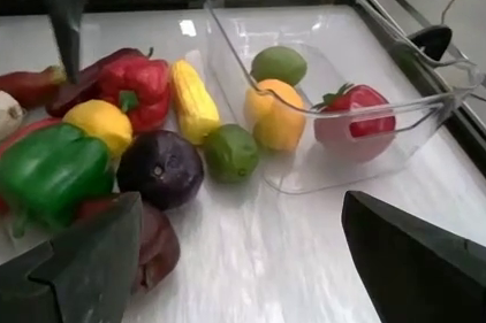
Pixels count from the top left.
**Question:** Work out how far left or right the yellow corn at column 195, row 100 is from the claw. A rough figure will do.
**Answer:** left by 2cm

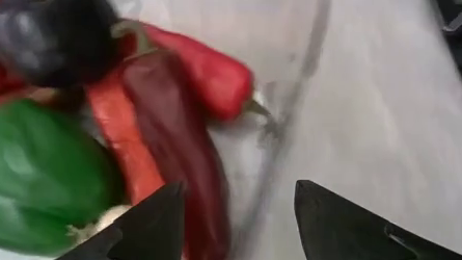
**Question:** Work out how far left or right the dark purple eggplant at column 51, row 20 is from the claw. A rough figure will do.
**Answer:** left by 8cm

